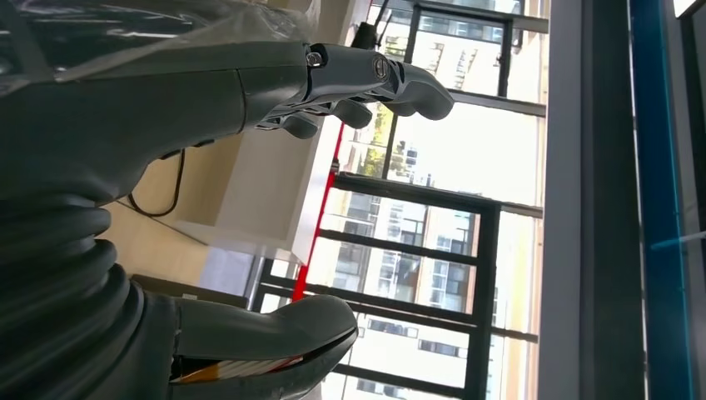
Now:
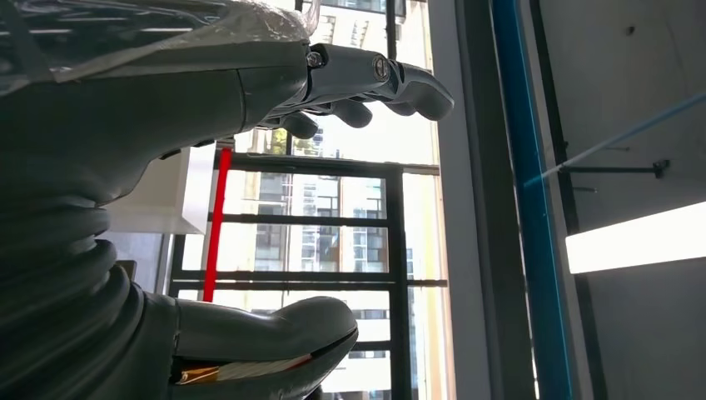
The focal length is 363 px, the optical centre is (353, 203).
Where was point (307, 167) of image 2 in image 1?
[401, 193]
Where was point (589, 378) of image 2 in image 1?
out of view
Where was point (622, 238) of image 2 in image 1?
out of view
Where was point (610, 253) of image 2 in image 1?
out of view
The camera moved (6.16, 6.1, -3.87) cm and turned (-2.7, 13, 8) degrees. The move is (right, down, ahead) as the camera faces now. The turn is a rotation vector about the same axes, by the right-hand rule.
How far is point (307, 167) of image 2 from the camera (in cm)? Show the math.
Match in image 1: (401, 193)
Lens distortion: small
With the camera's turn undone = (401, 193) rotated by (2.7, -13, -8) degrees = (315, 175)
Shift in x = 315 - 307 = 8 px, too small to triangulate
Depth by eye ≈ 346.8 cm
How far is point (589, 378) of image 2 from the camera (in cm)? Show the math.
Match in image 1: out of view, so can't triangulate
Depth by eye ≈ 192.0 cm
